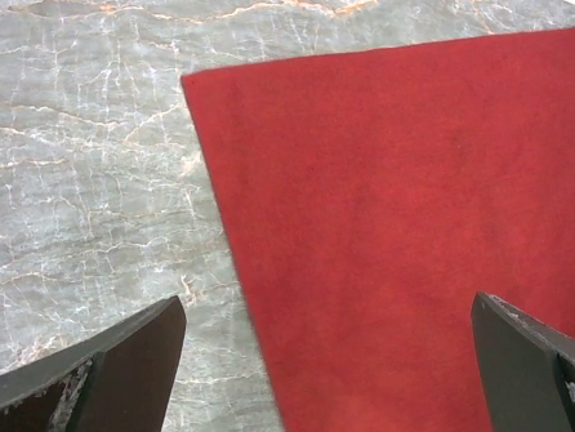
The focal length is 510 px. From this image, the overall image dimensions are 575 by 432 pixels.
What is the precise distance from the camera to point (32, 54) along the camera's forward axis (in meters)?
0.409

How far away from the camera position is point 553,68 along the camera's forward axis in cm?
53.9

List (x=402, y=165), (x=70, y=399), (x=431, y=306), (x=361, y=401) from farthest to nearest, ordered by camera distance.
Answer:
(x=402, y=165)
(x=431, y=306)
(x=361, y=401)
(x=70, y=399)

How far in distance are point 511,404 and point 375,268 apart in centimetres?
31.6

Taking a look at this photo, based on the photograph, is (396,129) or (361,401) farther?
(396,129)

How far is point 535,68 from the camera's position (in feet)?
1.746

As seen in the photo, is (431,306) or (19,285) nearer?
(19,285)

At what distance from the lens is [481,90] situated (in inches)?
19.88

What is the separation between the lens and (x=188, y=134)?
421 mm

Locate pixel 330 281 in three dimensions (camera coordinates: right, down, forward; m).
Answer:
(0.036, 0.055, 0.416)

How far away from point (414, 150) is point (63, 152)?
294mm

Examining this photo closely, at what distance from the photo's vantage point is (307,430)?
1.248ft

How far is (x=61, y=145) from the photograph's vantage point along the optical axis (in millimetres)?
395

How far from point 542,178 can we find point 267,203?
28.6cm

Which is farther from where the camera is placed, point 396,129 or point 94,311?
point 396,129

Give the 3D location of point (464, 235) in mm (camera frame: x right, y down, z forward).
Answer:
(164, 18, 454)

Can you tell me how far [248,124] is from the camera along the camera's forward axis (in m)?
0.435

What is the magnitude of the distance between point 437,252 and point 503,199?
9.5cm

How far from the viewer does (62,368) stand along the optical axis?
9.5cm

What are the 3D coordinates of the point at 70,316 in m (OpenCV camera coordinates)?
(-0.152, 0.071, 0.365)

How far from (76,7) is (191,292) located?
24.7 centimetres

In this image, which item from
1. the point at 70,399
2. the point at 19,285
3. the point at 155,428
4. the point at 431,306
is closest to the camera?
the point at 70,399

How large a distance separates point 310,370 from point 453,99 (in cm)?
29.6
